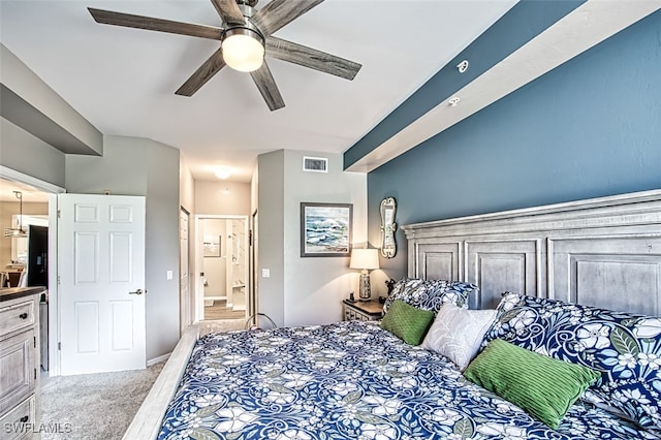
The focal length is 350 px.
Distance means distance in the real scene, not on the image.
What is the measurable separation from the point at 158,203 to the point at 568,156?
434 centimetres

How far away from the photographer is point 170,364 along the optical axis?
207 centimetres

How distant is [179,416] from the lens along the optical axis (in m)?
1.40

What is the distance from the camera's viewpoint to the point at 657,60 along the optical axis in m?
1.61

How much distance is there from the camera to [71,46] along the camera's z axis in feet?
7.52

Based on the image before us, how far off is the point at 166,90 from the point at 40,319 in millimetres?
3180

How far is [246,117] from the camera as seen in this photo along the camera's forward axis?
3.54m

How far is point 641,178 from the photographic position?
1.67 m

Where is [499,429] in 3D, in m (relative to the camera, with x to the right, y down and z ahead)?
(0.63, 0.78, 1.30)

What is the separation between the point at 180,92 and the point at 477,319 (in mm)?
2408

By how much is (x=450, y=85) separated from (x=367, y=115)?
45.2 inches

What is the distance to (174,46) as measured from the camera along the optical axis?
2.29 m

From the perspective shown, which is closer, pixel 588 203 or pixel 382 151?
pixel 588 203

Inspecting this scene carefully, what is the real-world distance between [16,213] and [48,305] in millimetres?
4422

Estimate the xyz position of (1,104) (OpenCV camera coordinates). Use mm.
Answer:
(-2478, -868, 2631)

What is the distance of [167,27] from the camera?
1.69 meters

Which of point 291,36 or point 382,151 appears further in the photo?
point 382,151

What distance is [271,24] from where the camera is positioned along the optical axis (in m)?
1.73

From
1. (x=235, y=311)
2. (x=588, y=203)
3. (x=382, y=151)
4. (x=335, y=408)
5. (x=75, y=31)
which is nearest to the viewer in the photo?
(x=335, y=408)

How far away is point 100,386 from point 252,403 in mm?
3004

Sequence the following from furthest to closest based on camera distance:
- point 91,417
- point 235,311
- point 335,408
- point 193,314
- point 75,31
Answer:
point 235,311 > point 193,314 > point 91,417 > point 75,31 > point 335,408

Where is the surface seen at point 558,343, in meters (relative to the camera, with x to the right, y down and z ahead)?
(1.03, 0.56, 1.57)

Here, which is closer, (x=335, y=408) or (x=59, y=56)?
(x=335, y=408)
